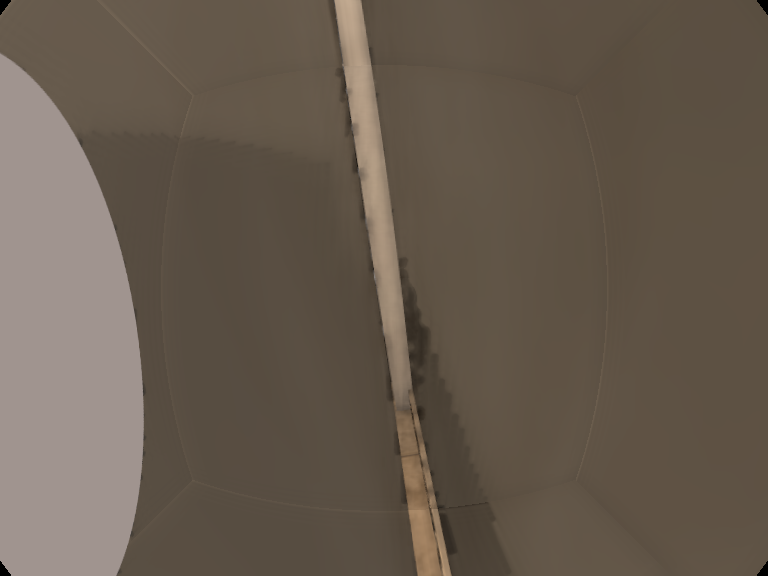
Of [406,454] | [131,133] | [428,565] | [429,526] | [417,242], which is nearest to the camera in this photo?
[131,133]

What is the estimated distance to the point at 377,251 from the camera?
61.3cm

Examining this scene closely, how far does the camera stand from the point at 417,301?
0.375 meters

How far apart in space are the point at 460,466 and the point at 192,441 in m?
0.253

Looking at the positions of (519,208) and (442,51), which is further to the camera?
(442,51)

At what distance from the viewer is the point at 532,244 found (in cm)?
7.3

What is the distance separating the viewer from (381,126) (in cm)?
47.9

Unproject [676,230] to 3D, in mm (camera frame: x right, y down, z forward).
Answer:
(44, -9, 26)

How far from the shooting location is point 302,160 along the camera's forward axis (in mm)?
66

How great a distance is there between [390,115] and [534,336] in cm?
34.7

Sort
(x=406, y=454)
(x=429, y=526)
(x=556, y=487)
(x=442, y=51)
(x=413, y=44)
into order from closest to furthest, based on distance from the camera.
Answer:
1. (x=556, y=487)
2. (x=442, y=51)
3. (x=413, y=44)
4. (x=429, y=526)
5. (x=406, y=454)

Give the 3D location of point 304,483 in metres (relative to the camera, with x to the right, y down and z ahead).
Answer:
(-0.012, 0.028, 0.033)

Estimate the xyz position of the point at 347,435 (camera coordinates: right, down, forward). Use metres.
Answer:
(-0.010, 0.041, 0.071)

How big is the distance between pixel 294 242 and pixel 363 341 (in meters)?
0.121

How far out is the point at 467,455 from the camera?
0.180 metres

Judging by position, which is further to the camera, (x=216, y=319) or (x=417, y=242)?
(x=417, y=242)

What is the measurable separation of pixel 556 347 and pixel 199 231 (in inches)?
3.18

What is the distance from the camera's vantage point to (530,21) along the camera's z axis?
40 millimetres

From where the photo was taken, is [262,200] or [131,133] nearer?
[131,133]

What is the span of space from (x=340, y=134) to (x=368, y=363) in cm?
18.4

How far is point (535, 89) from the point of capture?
5.1 cm

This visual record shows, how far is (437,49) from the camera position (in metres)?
0.104

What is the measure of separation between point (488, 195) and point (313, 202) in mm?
64
